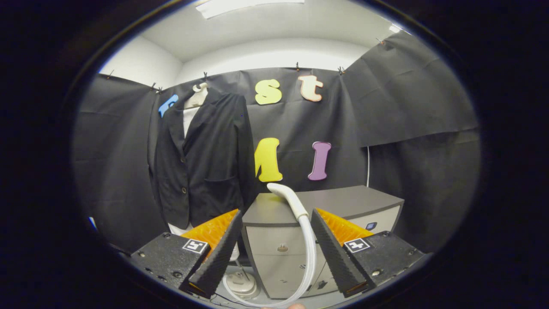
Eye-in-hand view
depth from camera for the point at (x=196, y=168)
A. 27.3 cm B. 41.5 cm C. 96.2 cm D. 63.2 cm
B.

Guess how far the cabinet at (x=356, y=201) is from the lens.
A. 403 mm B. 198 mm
A.

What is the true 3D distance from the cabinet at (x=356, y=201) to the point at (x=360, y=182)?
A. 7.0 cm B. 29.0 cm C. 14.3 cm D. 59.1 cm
D.

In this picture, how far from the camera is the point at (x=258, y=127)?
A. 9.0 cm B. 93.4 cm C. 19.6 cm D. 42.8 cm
B.

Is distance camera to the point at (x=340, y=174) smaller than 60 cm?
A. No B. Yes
A.

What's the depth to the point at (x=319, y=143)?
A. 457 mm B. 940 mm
B.

